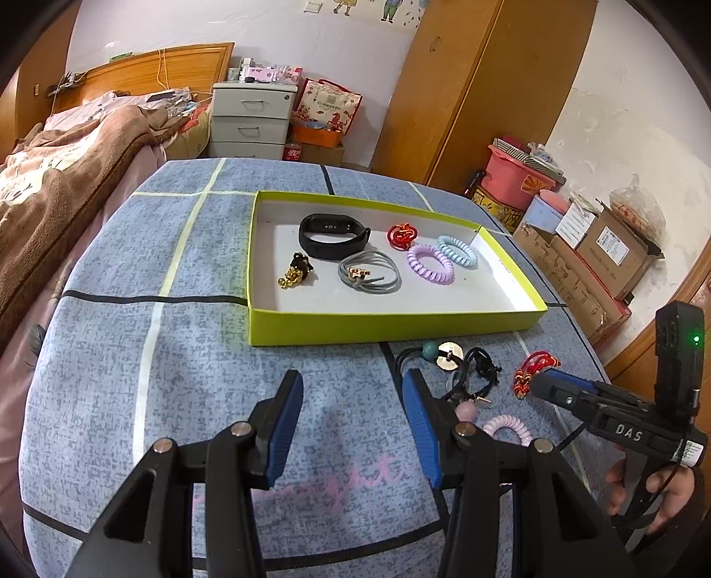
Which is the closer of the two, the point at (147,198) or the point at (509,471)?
point at (509,471)
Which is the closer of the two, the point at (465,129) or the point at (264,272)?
point at (264,272)
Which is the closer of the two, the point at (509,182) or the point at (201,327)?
point at (201,327)
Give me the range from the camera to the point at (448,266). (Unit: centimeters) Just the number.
26.8
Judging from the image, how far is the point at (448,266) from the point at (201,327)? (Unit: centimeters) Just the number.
23.2
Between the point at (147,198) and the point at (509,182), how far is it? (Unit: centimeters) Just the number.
117.4
